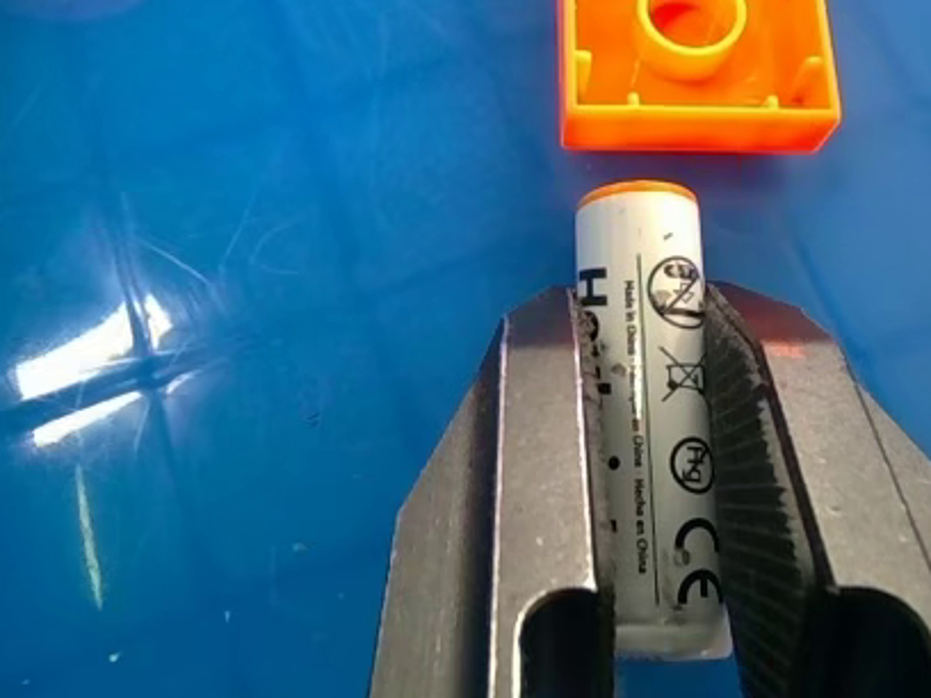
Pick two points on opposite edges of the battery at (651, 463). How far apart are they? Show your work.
Real size ≈ 5.0 cm
Endpoints: (634, 183), (664, 656)
Size in pixels = √((664 - 634)² + (656 - 183)²) = 474 px
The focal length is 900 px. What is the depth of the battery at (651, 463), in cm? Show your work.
Depth = focal length × real size / size in pixels = 900 × 5.0 / 474 = 9.5 cm
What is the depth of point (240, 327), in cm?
11.0
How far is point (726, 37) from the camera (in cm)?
11.0
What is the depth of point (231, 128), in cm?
11.9
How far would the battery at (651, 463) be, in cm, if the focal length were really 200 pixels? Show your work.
Depth = focal length × real size / size in pixels = 200 × 5.0 / 474 = 2.1 cm
